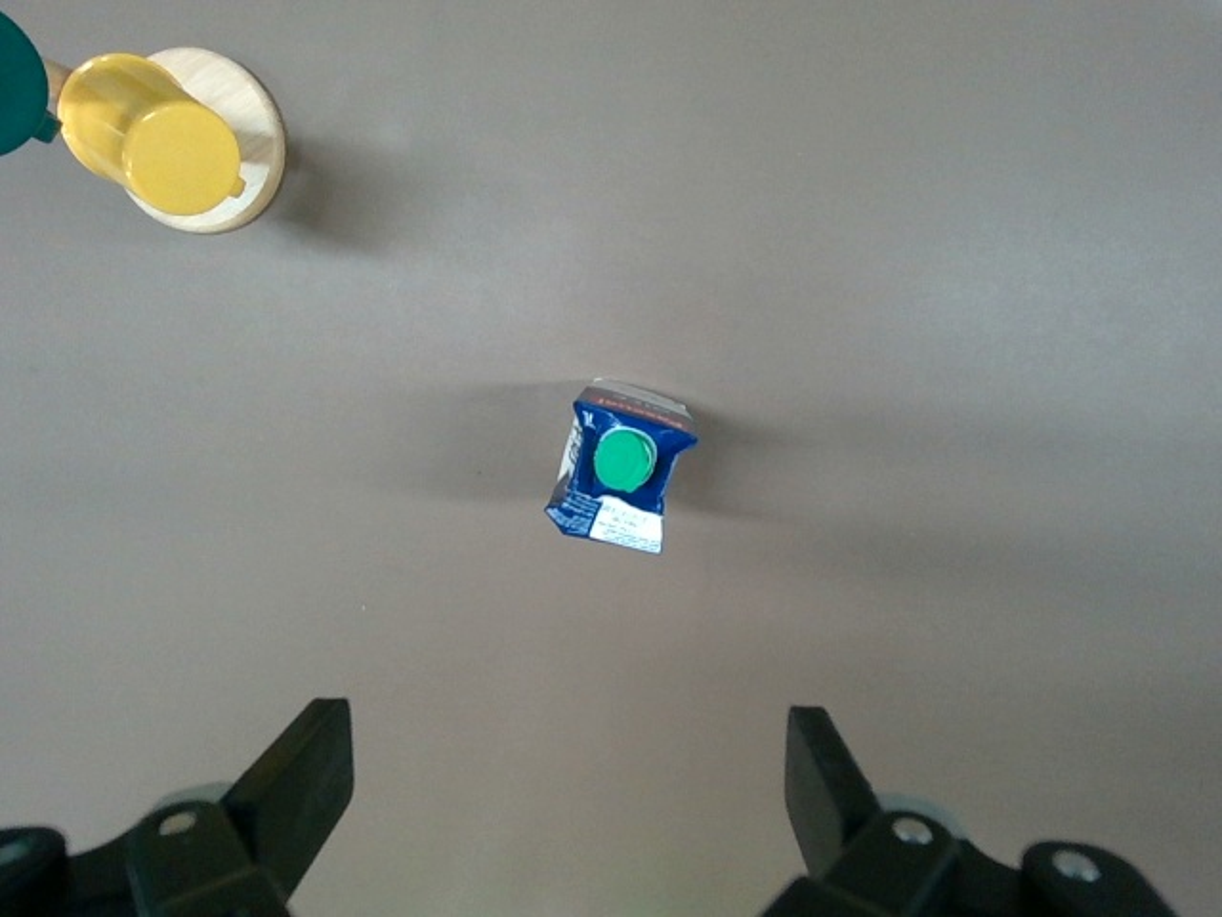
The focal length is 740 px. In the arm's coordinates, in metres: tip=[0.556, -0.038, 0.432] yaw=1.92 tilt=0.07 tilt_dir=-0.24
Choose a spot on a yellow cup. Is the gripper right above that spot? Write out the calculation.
Yellow cup: at (138, 132)
Spot straight below the gripper: (614, 518)
Gap right in the picture ≈ -0.259 m
Gap up in the picture ≈ 0.217 m
Picture right, in the arm's axes = (cos(yaw), sin(yaw)) = (cos(1.92), sin(1.92)) = (-0.342, 0.940)
Picture up, in the arm's axes = (-sin(yaw), cos(yaw)) = (-0.940, -0.342)
Move = gap right · picture right + gap up · picture up = -0.259 · (-0.342, 0.940) + 0.217 · (-0.940, -0.342) = (-0.115, -0.318) m
Goal = tip + move = (0.556, -0.038) + (-0.115, -0.318) = (0.441, -0.356) m
Length of the move = √((-0.115)² + (-0.318)²) = 0.338 m
Lined up (within 0.02 m)? 0.338 ≥ 0.02, so no
